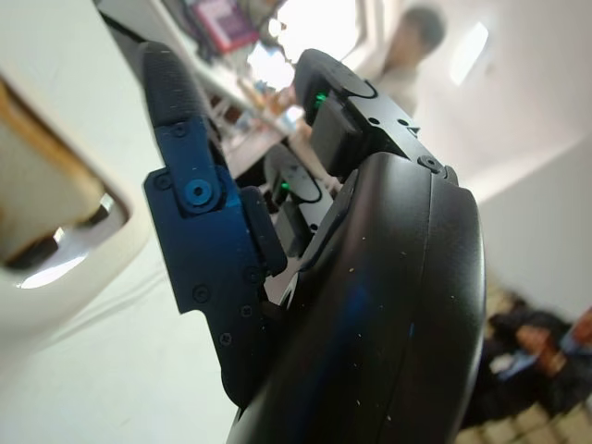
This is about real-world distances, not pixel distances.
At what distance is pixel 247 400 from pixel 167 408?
0.971 ft

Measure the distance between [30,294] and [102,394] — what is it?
0.641 feet

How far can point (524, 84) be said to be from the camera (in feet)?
7.663

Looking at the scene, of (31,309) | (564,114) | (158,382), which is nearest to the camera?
(31,309)

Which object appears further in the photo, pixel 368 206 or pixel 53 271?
pixel 53 271

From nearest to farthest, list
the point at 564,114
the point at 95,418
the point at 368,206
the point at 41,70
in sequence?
the point at 368,206 < the point at 95,418 < the point at 41,70 < the point at 564,114

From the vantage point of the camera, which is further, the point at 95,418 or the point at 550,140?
the point at 550,140

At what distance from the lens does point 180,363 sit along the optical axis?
327 mm

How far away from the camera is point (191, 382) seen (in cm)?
32.6

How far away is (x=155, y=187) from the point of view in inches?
2.78

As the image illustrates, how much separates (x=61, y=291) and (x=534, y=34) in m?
3.279

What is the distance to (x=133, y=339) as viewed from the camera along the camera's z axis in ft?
0.965

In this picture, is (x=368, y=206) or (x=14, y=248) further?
(x=14, y=248)

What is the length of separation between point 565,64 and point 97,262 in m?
3.244

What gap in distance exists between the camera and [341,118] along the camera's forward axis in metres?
0.093

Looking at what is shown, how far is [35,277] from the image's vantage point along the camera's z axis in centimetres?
11.3

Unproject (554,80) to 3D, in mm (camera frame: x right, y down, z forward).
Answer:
(2181, -1111, 2178)

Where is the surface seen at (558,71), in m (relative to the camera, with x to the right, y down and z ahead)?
(2.177, -1.160, 2.136)

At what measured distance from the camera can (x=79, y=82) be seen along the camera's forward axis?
0.441 metres

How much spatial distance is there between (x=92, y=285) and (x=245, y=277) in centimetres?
10.4

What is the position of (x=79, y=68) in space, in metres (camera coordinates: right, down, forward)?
(-0.342, -0.245, 0.454)

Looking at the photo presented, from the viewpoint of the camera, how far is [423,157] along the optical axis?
0.084 metres
